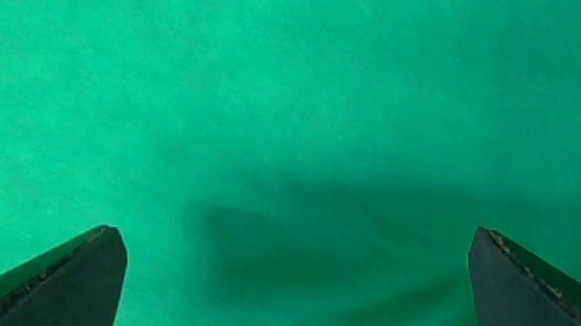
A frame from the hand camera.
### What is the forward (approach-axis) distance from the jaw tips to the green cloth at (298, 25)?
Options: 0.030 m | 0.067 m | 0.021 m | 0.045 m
0.045 m

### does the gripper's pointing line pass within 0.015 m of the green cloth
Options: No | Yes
No

